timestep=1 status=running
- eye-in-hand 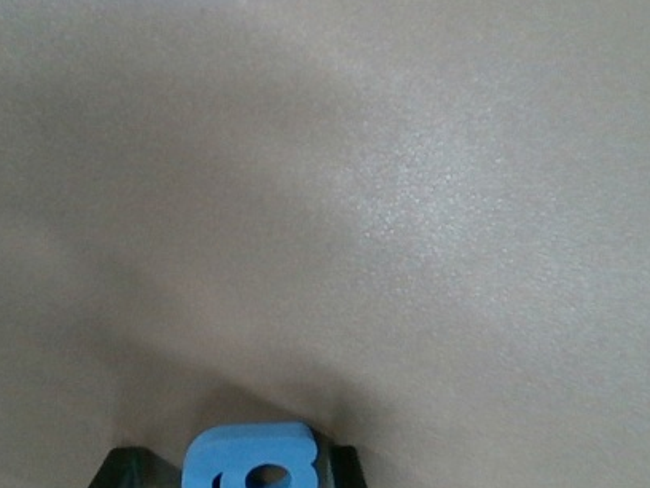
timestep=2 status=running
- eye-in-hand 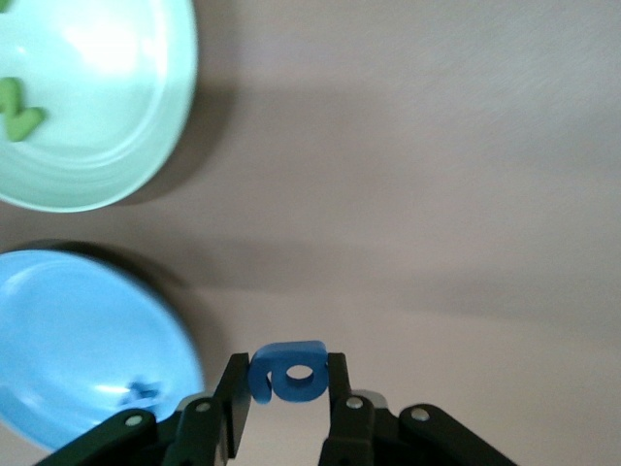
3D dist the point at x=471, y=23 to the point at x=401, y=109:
2.1 inches
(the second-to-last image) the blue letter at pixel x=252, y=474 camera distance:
6.0 inches
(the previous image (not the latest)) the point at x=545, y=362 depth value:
6.2 inches
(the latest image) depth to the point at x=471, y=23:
7.5 inches
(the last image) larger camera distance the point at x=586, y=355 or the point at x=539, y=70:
The point at x=586, y=355
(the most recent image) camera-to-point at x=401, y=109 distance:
8.2 inches
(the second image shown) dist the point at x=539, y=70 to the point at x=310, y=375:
7.5 inches
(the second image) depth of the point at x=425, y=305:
9.7 inches
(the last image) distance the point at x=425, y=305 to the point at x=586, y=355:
4.4 inches
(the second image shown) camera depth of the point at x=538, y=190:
8.4 inches
